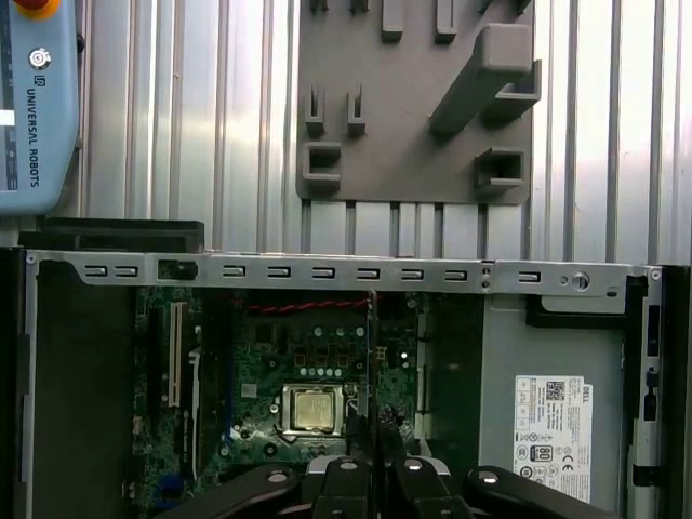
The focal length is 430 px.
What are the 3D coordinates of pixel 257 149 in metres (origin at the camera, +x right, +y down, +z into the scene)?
(-0.077, -0.102, 0.379)

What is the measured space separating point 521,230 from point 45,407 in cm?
37.3

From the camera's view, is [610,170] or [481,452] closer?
[481,452]

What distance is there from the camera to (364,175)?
376mm

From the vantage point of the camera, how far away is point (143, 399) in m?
0.364

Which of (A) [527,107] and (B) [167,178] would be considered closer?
(A) [527,107]

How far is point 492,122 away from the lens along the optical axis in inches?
14.87

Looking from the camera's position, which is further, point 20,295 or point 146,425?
point 146,425

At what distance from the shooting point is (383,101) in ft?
1.229

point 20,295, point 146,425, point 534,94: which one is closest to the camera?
point 20,295

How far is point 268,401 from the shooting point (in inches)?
14.49

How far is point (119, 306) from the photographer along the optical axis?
344 millimetres

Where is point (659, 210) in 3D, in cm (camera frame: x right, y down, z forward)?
(28.6, -5.0, 38.5)

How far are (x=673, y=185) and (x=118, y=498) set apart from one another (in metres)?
0.547

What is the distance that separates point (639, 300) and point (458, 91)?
0.559ft

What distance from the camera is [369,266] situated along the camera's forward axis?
212 millimetres

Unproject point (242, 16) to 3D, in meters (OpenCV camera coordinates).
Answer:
(-0.091, -0.221, 0.378)

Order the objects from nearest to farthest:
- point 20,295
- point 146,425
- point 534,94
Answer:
point 20,295 < point 534,94 < point 146,425

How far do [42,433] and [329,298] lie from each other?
214 mm

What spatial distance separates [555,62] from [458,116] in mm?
129

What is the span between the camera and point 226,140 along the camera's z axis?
379 millimetres

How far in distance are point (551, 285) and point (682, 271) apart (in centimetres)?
6.7

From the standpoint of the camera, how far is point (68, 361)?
0.259 meters
